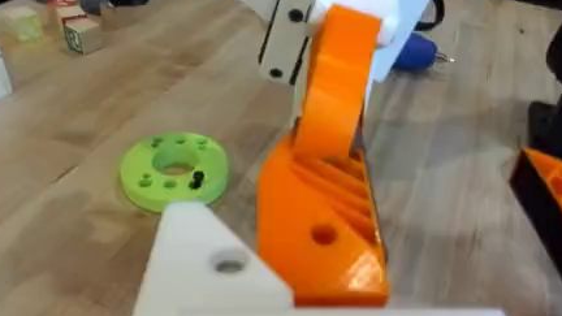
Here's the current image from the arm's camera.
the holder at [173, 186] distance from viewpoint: 38.4 cm
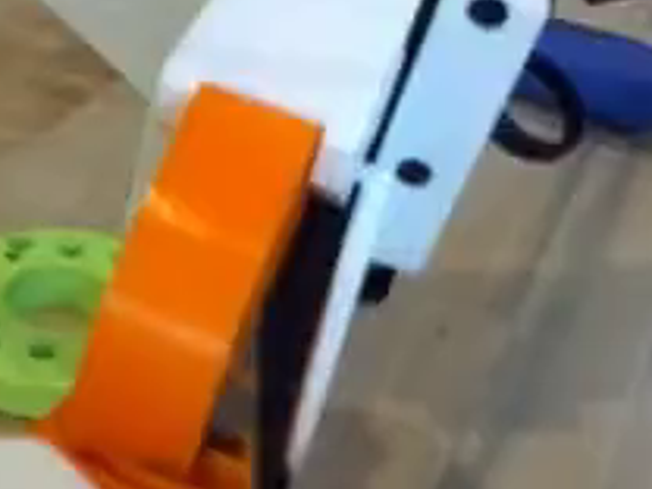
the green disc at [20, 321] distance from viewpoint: 40.4 cm
